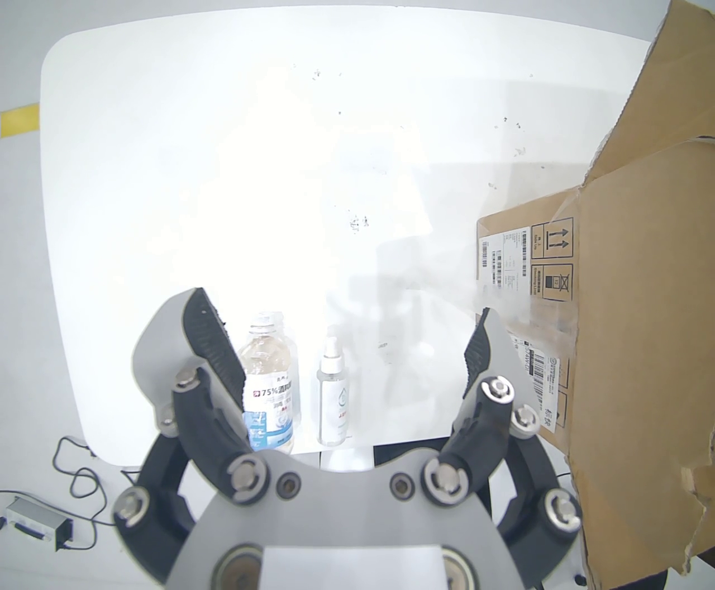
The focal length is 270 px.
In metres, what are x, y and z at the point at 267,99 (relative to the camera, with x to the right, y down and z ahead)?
(-0.101, -0.249, 0.324)

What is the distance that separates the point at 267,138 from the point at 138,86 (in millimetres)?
177

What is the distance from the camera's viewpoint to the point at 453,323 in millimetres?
371

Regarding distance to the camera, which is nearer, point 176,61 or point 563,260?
point 563,260

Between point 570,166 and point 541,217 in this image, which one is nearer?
point 541,217

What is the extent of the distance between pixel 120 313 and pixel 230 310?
144 mm

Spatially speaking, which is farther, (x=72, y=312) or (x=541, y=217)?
(x=72, y=312)

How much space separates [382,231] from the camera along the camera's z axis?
35.1cm

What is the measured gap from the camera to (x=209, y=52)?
0.313 metres

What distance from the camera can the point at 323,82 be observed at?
1.073 feet

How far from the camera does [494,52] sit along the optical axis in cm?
33.8

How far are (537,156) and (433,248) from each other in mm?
198

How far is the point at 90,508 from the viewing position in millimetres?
924

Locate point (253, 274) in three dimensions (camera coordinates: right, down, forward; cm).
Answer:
(-12.1, -3.0, 34.4)

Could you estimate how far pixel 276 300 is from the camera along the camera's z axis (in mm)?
350

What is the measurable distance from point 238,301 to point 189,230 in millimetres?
109

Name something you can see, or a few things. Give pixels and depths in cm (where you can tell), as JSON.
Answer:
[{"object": "spray bottle", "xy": [333, 399], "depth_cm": 33.3}, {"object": "small adapter", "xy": [34, 518]}]

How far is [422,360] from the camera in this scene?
0.374 metres
